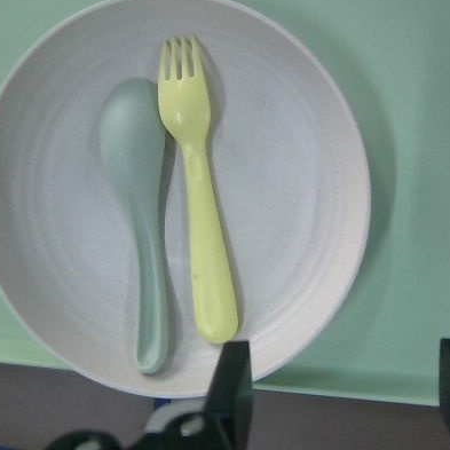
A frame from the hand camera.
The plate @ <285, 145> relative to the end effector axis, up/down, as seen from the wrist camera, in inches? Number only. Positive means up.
2.4
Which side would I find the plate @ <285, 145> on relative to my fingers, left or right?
left
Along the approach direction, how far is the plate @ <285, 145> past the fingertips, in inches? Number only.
4.7
